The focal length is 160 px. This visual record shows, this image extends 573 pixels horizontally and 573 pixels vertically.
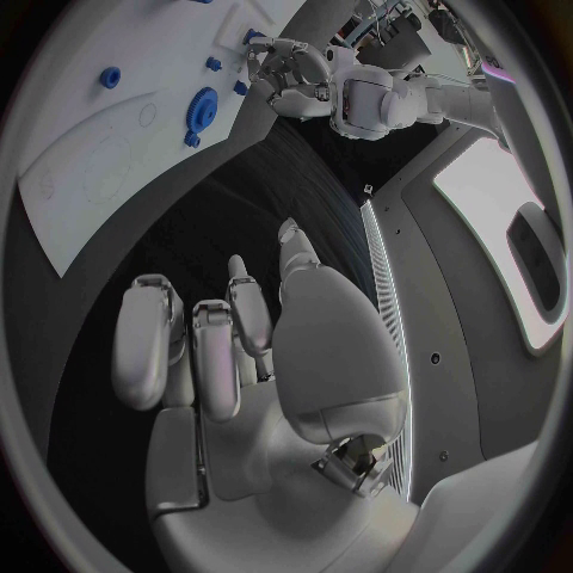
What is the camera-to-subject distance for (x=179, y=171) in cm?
23.6

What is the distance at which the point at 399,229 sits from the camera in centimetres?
183.6

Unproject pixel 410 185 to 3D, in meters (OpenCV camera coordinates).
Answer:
(2.036, -1.276, 1.895)

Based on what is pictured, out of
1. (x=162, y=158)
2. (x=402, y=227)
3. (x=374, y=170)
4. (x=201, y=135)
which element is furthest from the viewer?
(x=374, y=170)

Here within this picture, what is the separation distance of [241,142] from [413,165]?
3122 millimetres

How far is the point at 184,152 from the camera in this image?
8.05 inches

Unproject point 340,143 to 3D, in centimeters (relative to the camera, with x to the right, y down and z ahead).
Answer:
(101.8, -196.5, 227.0)

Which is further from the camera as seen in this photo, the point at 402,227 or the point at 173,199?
the point at 402,227

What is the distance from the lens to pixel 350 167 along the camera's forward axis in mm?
2458

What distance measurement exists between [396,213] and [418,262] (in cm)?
90.5

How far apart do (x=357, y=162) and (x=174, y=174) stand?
3102mm

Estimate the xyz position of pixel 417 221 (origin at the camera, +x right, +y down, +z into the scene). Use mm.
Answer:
(1754, -670, 1593)

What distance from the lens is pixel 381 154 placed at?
7.213 feet

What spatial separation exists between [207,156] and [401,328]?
5.762ft

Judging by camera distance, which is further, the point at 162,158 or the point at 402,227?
the point at 402,227

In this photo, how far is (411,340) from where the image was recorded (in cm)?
117.2

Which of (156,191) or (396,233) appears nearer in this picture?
(156,191)

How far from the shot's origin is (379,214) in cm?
234.7

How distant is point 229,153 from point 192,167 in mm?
188

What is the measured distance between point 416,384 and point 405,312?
1.982 ft

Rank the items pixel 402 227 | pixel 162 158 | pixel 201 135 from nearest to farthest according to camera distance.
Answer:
pixel 162 158 → pixel 201 135 → pixel 402 227

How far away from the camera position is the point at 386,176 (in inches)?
94.01

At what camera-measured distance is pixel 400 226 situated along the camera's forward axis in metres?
1.843
